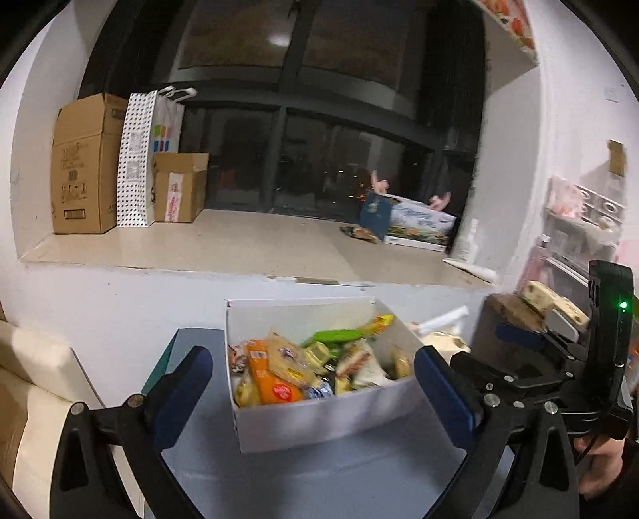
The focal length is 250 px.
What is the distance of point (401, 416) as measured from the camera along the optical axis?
34.7 cm

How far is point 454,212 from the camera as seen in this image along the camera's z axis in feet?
2.980

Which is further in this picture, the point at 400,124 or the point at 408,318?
the point at 400,124

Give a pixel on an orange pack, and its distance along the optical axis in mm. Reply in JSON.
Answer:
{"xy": [272, 379], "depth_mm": 298}

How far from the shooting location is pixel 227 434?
27.4cm

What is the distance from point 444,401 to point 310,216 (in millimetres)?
940

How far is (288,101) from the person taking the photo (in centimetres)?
73.5

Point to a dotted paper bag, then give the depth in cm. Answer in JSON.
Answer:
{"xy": [148, 159], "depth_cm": 50.7}

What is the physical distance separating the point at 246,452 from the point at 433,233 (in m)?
0.907

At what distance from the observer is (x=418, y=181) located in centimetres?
102.9

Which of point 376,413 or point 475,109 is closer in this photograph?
point 376,413

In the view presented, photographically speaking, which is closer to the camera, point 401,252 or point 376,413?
point 376,413

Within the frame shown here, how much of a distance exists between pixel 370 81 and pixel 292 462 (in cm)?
121.4

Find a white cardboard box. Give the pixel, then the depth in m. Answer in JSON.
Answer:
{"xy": [319, 419], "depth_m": 0.254}

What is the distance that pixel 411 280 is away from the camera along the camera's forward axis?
1.854ft

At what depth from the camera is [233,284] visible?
17.35 inches

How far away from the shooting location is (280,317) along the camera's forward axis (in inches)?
16.38

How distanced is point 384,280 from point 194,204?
598 millimetres

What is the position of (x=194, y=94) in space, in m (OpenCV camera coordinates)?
(-0.368, -0.558, 0.528)

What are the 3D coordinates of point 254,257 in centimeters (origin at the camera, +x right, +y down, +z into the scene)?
(-13.2, -4.0, 52.2)
